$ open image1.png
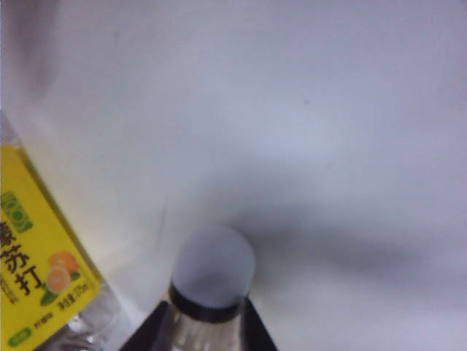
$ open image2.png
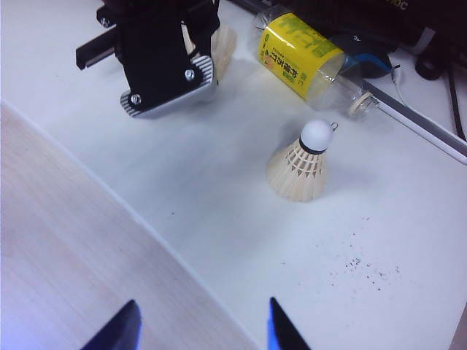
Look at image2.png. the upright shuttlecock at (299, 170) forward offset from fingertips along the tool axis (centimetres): 20.4
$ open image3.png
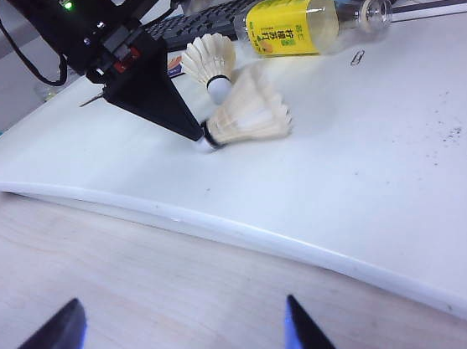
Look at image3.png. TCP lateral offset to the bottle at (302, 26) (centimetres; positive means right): 8.4
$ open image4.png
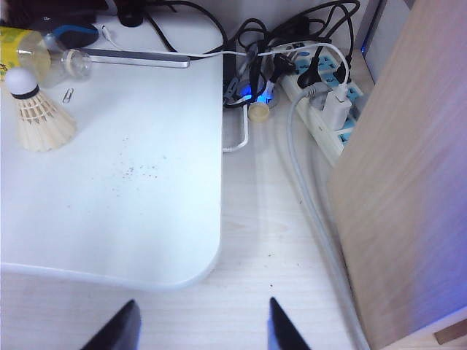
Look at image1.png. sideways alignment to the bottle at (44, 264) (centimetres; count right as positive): -7.8
